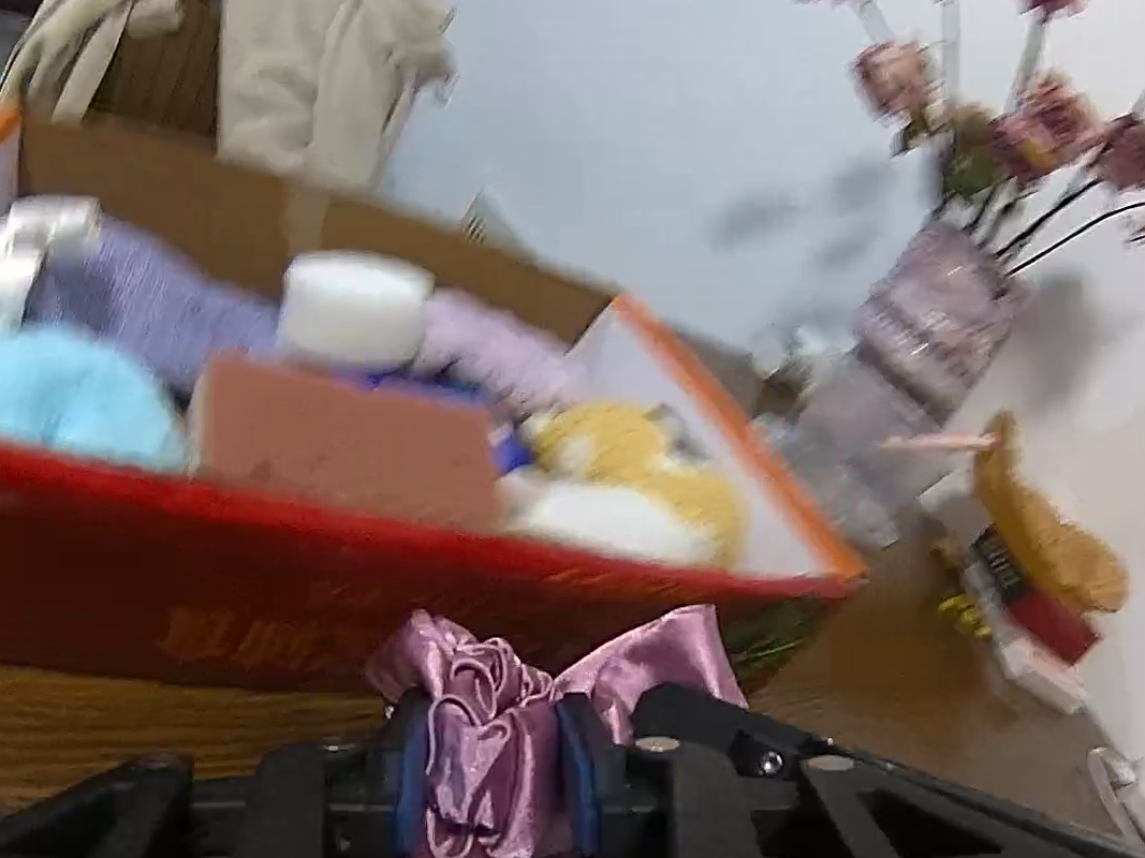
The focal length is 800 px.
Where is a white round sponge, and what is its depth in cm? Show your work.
Location: (354, 308)
Opposite edges: (283, 299), (424, 320)
Apparent span = √((424 - 283)² + (320 - 299)²) = 143 px
Physical span ≈ 6.0 cm
Depth = focal length × physical span / apparent span = 800 × 6.0 / 143 = 33.6 cm
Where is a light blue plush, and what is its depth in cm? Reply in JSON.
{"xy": [43, 394], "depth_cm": 19.3}
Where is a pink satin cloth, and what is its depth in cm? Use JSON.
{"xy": [504, 764], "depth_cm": 14.0}
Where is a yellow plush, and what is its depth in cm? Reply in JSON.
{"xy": [644, 463], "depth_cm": 31.5}
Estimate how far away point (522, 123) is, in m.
1.417
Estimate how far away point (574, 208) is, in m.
1.266
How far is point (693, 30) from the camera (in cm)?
106.4
